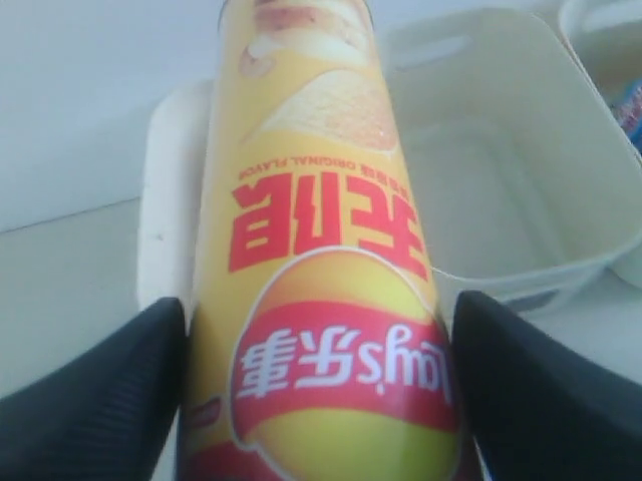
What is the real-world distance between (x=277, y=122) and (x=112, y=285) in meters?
0.46

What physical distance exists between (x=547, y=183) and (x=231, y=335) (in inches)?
17.32

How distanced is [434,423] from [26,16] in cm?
41.6

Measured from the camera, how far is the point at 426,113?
554 millimetres

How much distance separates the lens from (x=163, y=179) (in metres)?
0.44

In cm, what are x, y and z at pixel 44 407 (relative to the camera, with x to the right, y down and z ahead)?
(-3.9, 2.7, 7.2)

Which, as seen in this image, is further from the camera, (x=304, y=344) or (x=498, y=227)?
(x=498, y=227)

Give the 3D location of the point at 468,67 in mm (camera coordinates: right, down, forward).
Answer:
(151, -152, 501)

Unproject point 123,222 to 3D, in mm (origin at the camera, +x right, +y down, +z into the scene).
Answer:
(-222, 5, 564)

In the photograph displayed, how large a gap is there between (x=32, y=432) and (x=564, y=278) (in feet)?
1.13

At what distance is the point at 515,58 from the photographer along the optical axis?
0.46 metres

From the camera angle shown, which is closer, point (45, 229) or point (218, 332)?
point (218, 332)

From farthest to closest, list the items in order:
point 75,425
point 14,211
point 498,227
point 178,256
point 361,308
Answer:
point 14,211
point 498,227
point 178,256
point 361,308
point 75,425

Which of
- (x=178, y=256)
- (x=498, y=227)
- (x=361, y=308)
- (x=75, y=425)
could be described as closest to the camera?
(x=75, y=425)

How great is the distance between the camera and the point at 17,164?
0.50m

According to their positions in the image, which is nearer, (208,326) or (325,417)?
(325,417)

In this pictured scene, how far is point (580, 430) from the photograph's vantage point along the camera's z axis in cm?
7.2

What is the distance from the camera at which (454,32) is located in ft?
1.51

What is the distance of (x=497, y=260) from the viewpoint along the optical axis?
1.574 ft

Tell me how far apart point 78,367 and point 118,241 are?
506 mm

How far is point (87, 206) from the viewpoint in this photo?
57.6 cm

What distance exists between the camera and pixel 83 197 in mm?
563

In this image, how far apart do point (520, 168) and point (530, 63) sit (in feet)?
0.38
